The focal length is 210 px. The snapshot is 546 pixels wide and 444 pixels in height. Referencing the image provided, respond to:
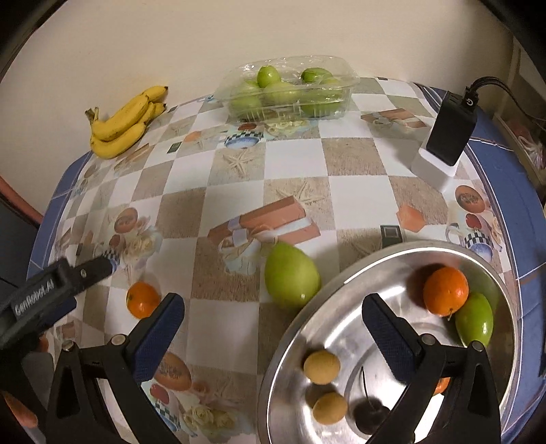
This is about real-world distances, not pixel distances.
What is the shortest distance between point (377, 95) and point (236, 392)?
42.6 cm

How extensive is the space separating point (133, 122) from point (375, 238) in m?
0.45

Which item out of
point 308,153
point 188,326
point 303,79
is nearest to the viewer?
point 188,326

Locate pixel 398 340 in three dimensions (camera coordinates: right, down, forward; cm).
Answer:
(5.0, 4.2, 6.5)

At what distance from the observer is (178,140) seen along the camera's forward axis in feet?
0.93

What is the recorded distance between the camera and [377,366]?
12.3cm

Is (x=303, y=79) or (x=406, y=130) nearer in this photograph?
(x=406, y=130)

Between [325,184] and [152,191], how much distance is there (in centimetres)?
21.9

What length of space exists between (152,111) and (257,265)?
15.61 inches

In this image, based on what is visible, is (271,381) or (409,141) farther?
(409,141)

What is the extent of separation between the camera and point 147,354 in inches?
2.44

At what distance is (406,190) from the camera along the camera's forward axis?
0.587ft

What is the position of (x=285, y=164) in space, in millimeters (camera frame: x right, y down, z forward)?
(15, -76, 217)

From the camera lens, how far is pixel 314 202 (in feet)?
0.63

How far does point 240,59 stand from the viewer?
281 millimetres

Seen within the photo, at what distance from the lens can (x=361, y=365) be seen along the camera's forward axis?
0.13m

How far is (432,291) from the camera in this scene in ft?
0.38

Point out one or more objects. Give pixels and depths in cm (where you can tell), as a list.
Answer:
- table (348, 161): 20.6 cm
- pear (292, 275): 13.4 cm
- charger (444, 137)
- steel bowl (307, 342): 12.8 cm
